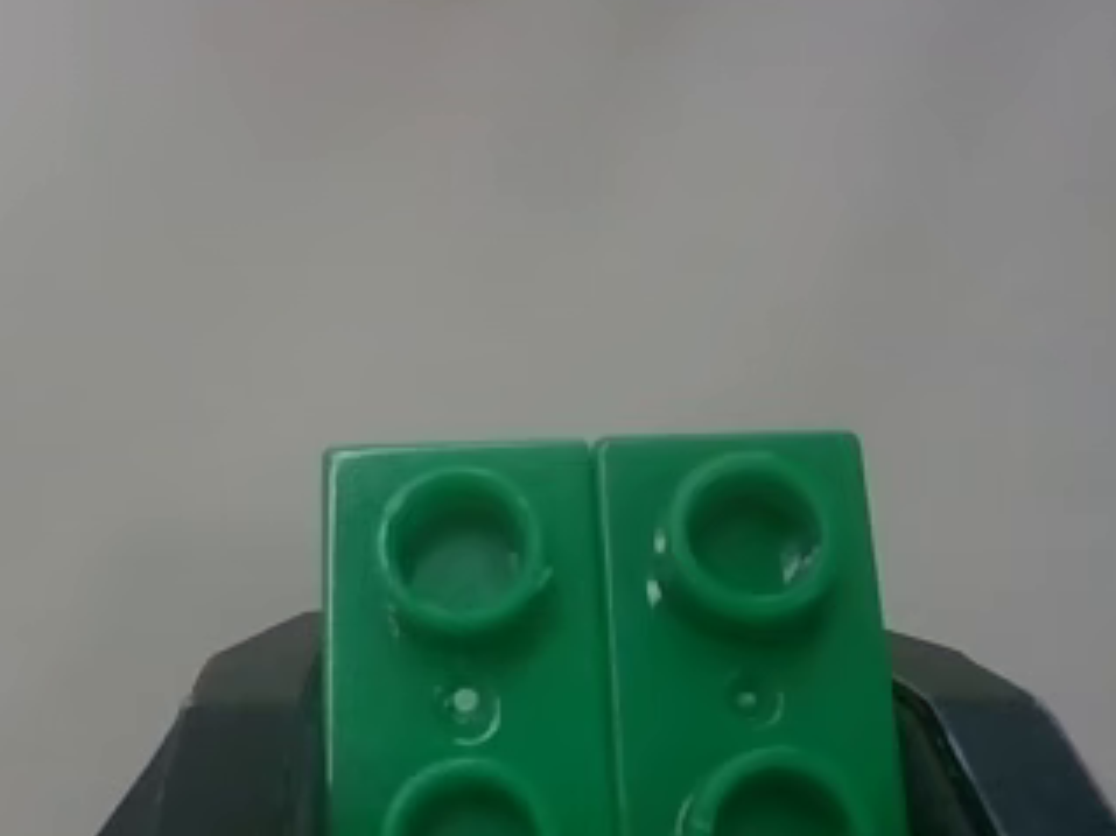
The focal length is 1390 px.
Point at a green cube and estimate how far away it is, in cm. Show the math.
Position in the image: (760, 799)
Edges: (615, 725), (891, 711)
Apparent size = sqrt((891 - 615)**2 + (725 - 711)**2) = 276 px
Real size ~ 1.6 cm
Distance from the camera = focal length * real size / apparent size = 1390 * 1.6 / 276 = 8.1 cm
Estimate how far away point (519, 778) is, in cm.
7.6
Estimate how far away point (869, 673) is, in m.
0.078
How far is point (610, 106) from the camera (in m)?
0.132
